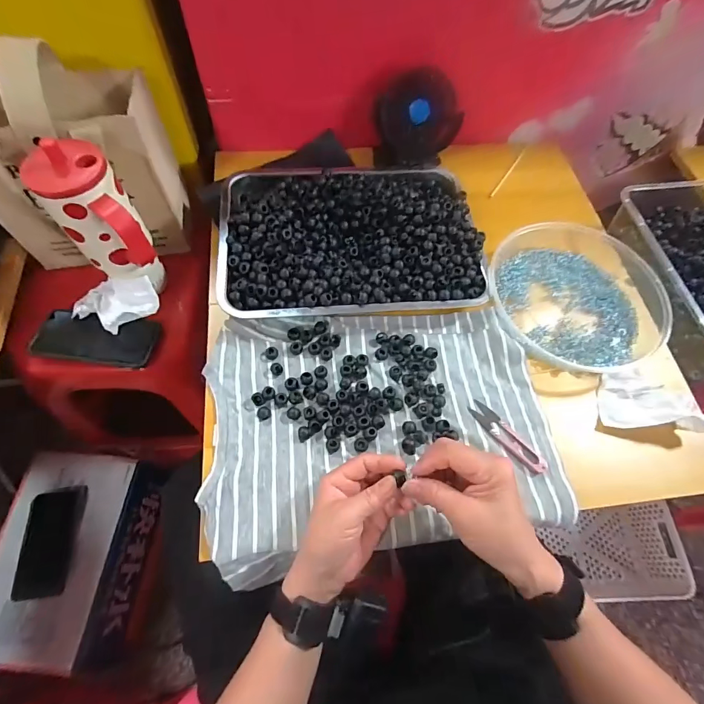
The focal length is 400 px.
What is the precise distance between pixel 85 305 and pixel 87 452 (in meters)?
0.33

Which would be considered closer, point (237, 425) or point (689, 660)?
point (237, 425)

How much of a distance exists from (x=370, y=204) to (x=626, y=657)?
528mm

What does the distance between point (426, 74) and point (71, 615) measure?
0.97 m

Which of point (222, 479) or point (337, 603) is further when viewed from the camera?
point (222, 479)

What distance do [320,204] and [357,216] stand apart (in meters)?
0.05

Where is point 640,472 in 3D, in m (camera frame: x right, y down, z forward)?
(0.401, 0.167, 0.553)

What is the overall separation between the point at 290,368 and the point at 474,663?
13.77 inches

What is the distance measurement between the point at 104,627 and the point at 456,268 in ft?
2.69

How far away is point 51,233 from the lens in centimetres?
58.0

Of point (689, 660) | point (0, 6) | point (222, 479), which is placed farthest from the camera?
point (0, 6)

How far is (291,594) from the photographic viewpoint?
1.145 ft

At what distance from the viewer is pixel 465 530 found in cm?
32.7

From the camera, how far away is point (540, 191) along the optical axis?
2.140 ft

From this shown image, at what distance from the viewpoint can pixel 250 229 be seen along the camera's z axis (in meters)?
0.51

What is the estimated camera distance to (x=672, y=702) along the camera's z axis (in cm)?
29.3

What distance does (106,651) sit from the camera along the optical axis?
69.1 centimetres

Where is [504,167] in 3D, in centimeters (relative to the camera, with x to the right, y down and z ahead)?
(25.3, -30.5, 65.9)

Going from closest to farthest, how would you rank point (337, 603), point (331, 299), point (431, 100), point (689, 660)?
point (337, 603)
point (331, 299)
point (431, 100)
point (689, 660)

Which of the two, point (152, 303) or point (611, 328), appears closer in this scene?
point (611, 328)

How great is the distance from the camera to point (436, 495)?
340mm

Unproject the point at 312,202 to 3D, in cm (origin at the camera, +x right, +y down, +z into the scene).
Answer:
(-5.4, -20.2, 54.0)

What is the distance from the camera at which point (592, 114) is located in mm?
685
